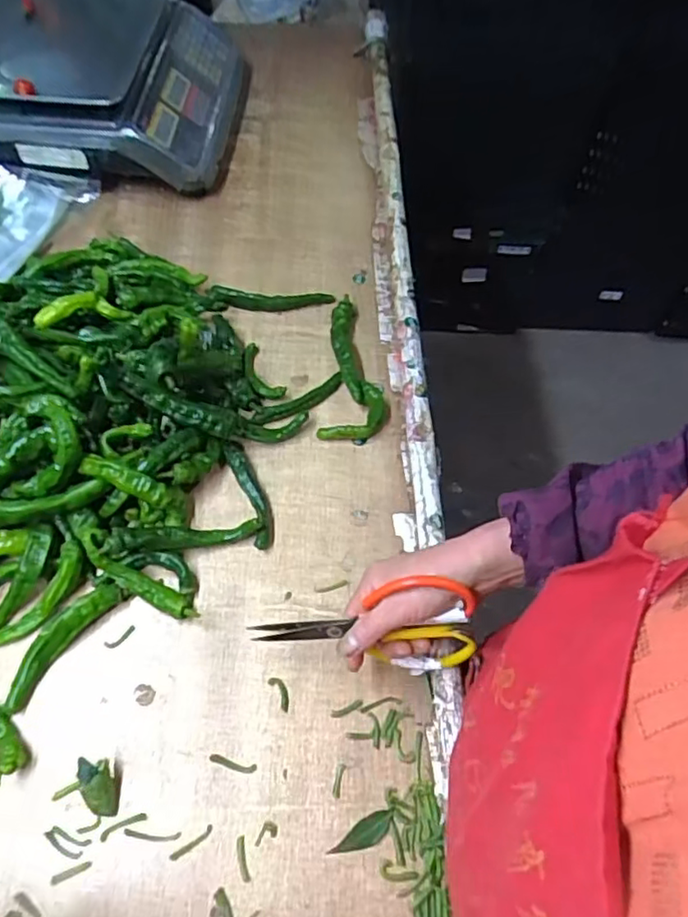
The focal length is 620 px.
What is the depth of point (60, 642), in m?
0.52
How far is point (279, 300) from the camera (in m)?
0.74
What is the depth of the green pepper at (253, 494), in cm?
61.8
